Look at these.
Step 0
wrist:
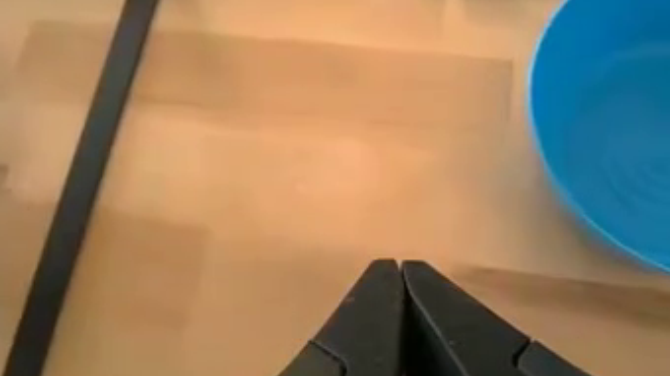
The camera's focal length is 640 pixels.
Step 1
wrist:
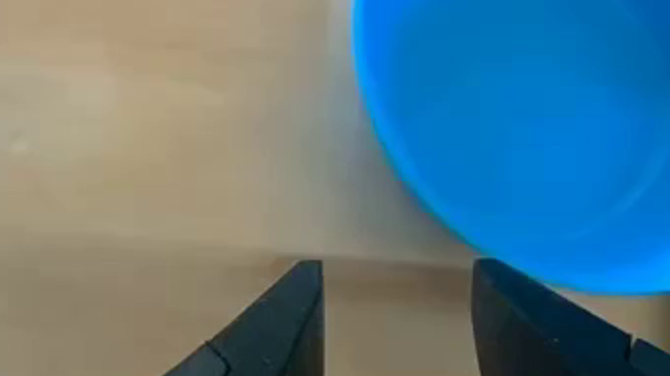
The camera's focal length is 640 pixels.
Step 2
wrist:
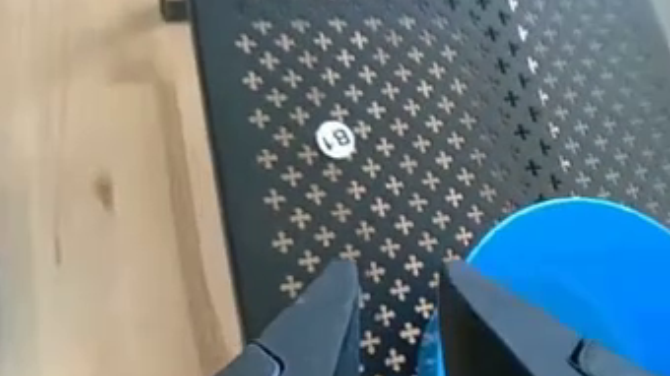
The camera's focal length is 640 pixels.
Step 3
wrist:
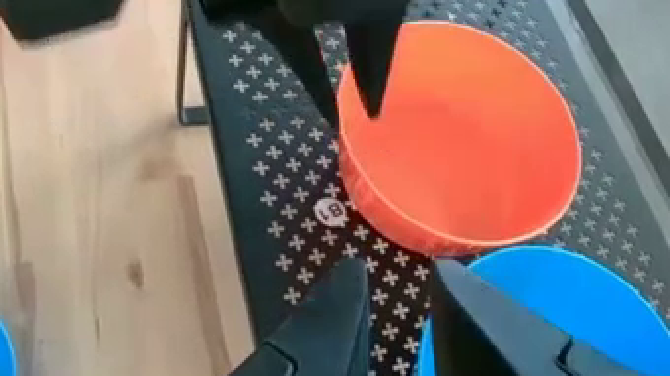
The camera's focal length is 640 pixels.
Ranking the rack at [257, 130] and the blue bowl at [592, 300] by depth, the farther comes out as the rack.
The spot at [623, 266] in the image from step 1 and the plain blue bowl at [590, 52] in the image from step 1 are 0.074 m apart.
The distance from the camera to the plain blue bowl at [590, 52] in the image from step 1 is 0.198 m.
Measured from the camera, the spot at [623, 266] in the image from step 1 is 0.158 m away.
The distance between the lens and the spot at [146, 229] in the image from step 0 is 0.266 m.
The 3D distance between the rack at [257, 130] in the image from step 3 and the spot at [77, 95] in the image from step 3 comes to 0.223 m.
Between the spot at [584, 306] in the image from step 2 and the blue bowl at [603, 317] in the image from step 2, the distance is 0.009 m.
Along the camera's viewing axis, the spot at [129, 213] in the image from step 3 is 0.444 m out.
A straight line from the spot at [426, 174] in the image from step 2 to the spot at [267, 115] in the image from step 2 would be 0.067 m long.
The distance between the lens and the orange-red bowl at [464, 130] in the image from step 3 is 0.338 m.
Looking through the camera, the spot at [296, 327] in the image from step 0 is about 0.245 m away.
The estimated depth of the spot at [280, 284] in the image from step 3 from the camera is 0.285 m.
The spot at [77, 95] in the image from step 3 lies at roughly 0.477 m from the camera.
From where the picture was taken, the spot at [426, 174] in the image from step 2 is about 0.257 m away.
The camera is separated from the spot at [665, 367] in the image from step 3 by 0.264 m.
